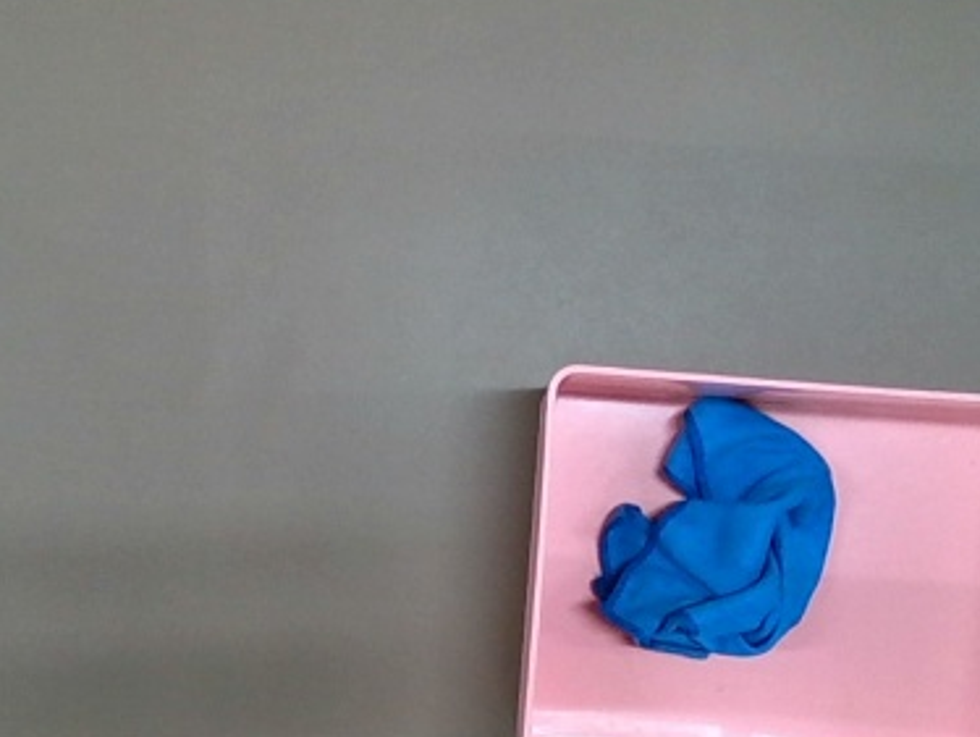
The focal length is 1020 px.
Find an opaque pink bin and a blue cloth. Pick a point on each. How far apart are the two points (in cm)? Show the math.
Opaque pink bin: pixel (947, 706), depth ~ 63.2 cm
Blue cloth: pixel (714, 575), depth ~ 58.2 cm
Offset in the image plane ~ 18.4 cm
Depth offset = 63.2 - 58.2 = 5.0 cm
Total distance = sqrt(offset in the image plane**2 + depth offset**2) = sqrt(18.4**2 + 5.0**2) = 19.1 cm
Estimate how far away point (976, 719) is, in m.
0.633
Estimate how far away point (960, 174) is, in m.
0.608
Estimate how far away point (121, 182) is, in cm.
60.8
